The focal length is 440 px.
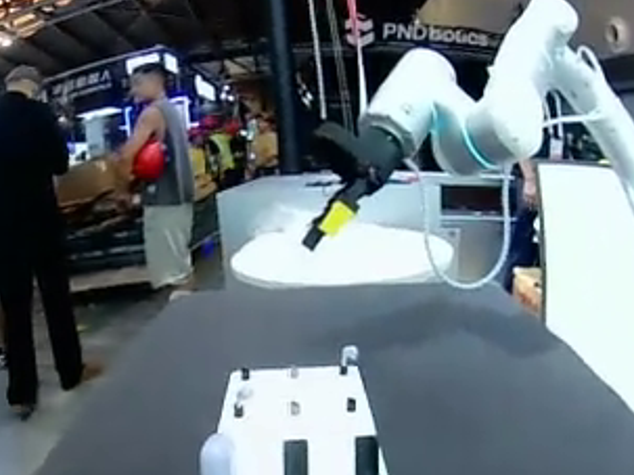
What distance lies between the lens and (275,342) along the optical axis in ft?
2.058

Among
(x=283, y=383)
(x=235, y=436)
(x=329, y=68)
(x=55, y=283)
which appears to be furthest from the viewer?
(x=329, y=68)

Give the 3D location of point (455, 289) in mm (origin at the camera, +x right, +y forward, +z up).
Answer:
(273, 835, -91)

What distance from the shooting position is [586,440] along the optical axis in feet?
1.167

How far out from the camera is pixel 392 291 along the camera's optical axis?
83.4cm

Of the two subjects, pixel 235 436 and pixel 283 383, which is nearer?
pixel 235 436

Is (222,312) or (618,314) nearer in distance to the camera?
(222,312)

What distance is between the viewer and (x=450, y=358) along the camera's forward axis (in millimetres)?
554

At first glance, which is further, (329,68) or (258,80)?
(258,80)

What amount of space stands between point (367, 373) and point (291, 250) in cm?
78.2

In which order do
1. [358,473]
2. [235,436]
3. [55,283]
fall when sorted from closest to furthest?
[358,473]
[235,436]
[55,283]

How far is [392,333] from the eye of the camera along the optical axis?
2.098ft

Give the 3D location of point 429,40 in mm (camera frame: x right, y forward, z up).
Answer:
(1523, 5234, 2609)

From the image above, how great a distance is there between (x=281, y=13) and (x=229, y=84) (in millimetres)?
3493

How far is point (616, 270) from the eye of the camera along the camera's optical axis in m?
1.426

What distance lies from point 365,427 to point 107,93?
5.874 m

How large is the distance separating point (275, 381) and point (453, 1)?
6014mm

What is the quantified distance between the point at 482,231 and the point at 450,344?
5.723 ft

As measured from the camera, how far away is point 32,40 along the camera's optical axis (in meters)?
4.884

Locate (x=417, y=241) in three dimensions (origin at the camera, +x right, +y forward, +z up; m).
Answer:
(0.313, 1.357, -0.004)

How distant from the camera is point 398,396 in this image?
1.526 feet

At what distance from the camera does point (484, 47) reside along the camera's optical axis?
17.111 ft

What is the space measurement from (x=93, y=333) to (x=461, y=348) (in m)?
2.385
